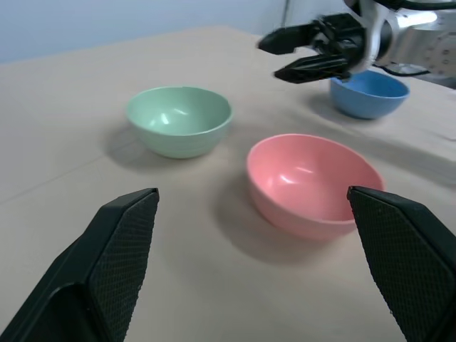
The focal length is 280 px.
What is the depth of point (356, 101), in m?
0.45
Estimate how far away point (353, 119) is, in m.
0.47
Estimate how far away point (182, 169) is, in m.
0.34
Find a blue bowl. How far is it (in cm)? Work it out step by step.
Position in the image: (369, 103)
Edges: (334, 103), (407, 86)
Size in pixels = √((407 - 334)² + (103 - 86)²) = 75 px
True size ≈ 11.9 cm
Distance = focal length × true size / size in pixels = 280 × 11.9 / 75 = 44.4 cm
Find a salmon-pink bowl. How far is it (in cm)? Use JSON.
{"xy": [301, 174], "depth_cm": 32.8}
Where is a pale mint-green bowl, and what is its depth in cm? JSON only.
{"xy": [181, 122], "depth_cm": 39.4}
